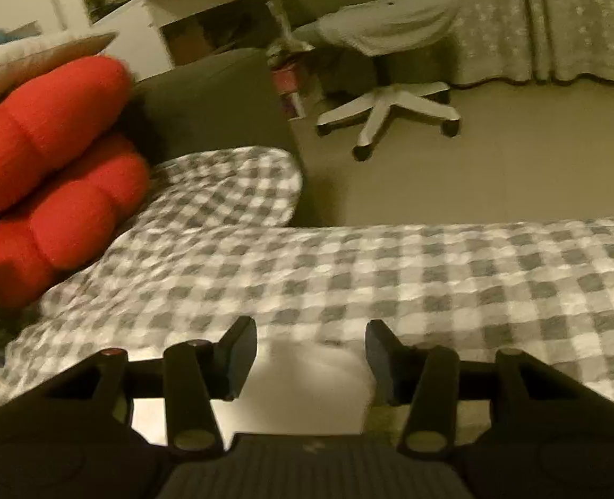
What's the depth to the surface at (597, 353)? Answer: approximately 0.17 m
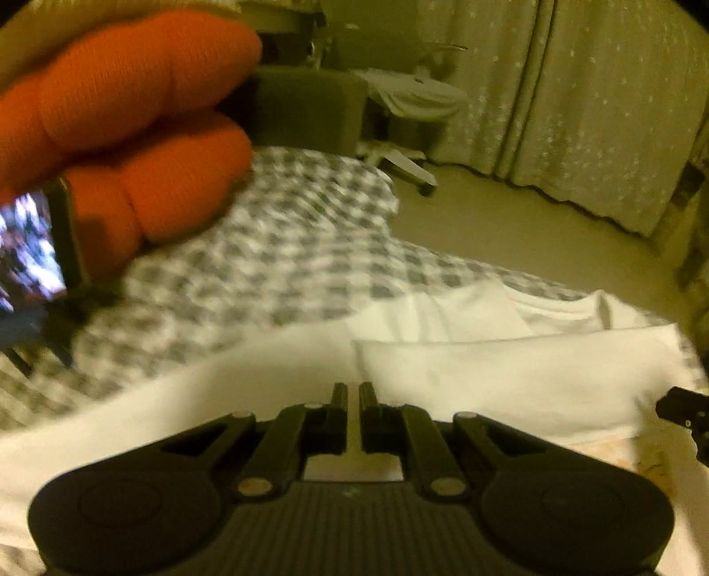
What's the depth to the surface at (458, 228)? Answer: approximately 1.16 m
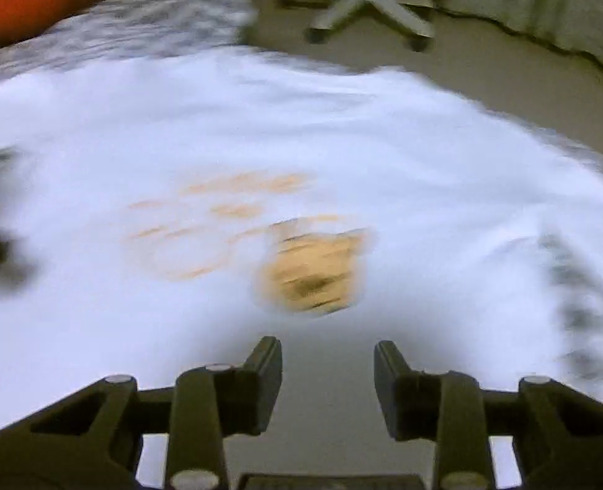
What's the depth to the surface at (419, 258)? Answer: approximately 0.24 m
